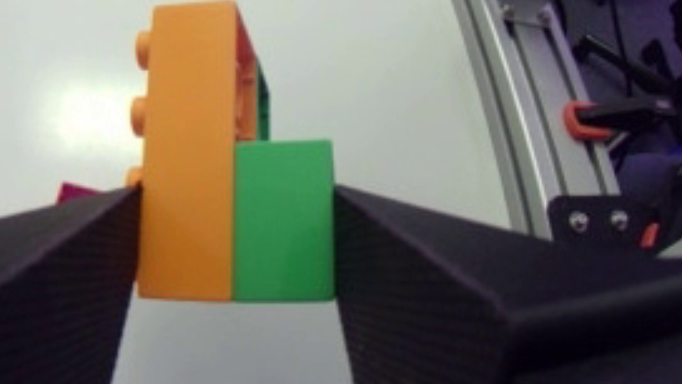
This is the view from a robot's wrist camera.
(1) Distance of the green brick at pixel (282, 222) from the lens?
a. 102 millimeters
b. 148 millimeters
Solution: a
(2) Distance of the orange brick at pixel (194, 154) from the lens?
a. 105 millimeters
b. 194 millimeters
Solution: a
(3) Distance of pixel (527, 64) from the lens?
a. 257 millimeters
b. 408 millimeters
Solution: b
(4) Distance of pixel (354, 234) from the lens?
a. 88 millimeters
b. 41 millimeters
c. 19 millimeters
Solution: a
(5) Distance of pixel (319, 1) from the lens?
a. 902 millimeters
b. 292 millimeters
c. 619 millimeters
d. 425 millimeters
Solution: d
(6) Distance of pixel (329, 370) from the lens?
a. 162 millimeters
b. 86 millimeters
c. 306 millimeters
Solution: c
